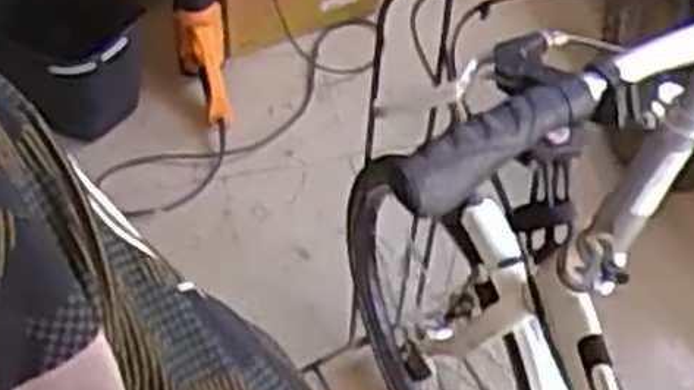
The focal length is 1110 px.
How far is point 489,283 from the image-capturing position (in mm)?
1163

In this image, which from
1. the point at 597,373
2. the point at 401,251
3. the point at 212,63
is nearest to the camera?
the point at 597,373

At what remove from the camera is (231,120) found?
187.6 centimetres

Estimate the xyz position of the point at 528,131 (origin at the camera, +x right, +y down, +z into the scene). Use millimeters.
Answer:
(113, -40, 696)

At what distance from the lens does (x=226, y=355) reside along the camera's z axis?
1.115 ft

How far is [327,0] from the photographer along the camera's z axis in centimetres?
194.5

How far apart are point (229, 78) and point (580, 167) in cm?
91.8

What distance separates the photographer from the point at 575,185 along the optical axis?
111.0 centimetres

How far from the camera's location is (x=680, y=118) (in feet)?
2.77

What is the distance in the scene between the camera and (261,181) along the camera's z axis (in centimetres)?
185.0

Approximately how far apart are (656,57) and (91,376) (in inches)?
22.44

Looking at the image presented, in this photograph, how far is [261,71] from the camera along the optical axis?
6.238 feet

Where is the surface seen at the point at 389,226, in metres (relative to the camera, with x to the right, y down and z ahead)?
(0.056, 0.041, 1.470)

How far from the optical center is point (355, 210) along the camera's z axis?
1424 millimetres

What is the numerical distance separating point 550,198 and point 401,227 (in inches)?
15.33

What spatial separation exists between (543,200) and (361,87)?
0.84 metres

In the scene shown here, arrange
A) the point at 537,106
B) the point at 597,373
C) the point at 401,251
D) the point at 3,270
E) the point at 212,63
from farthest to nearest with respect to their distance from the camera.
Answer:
the point at 212,63 → the point at 401,251 → the point at 597,373 → the point at 537,106 → the point at 3,270

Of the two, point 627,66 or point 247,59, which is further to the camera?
point 247,59

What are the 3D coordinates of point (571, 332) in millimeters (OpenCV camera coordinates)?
(211, 129, 1063)

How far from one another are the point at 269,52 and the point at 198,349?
1.63 metres

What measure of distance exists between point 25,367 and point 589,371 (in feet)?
2.74

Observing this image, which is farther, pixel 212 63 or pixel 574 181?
pixel 212 63

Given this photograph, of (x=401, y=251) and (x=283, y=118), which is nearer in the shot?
(x=401, y=251)
